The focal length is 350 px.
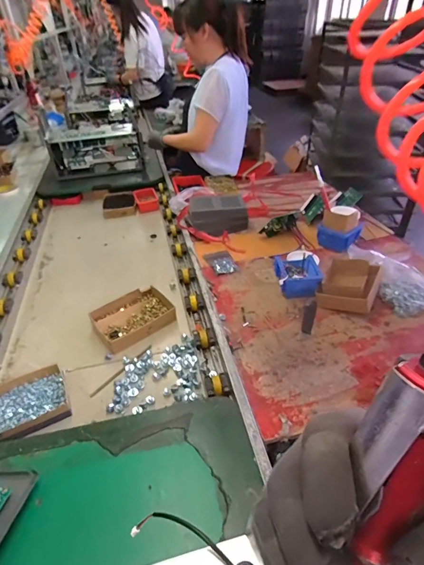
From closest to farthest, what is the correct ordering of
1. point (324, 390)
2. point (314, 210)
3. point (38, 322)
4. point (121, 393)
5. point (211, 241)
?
1. point (324, 390)
2. point (121, 393)
3. point (38, 322)
4. point (211, 241)
5. point (314, 210)

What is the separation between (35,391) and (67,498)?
322mm

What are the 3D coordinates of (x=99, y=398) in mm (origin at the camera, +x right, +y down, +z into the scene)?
(-272, 279, 839)

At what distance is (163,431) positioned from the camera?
673mm

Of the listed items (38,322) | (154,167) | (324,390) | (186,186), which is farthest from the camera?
(154,167)

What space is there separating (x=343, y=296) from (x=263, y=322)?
0.221 meters

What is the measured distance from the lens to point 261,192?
1.611 meters

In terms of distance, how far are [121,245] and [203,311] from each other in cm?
58.3

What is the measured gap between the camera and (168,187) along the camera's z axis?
1756 millimetres

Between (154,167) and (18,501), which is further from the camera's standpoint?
(154,167)

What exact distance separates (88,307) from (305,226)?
861 mm

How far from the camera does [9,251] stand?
124.9 cm

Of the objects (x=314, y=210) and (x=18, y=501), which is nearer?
(x=18, y=501)

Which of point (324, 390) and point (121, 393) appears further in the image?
point (121, 393)

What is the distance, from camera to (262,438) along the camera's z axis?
2.181ft

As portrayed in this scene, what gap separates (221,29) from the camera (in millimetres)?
1448

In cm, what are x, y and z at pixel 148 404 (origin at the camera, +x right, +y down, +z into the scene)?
(-15.1, 28.7, 82.1)

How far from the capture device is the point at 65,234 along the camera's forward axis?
1486mm

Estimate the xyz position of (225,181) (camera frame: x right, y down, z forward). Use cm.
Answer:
(6.1, -46.8, 161.4)

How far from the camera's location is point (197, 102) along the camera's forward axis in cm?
146.0

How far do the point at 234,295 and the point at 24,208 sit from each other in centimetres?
110.2

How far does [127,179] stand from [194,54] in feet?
2.119

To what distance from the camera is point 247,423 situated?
0.685 meters
